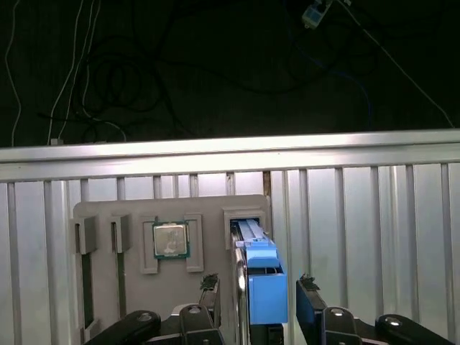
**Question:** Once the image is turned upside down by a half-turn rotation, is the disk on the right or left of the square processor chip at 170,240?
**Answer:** left

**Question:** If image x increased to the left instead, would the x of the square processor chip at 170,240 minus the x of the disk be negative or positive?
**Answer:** positive

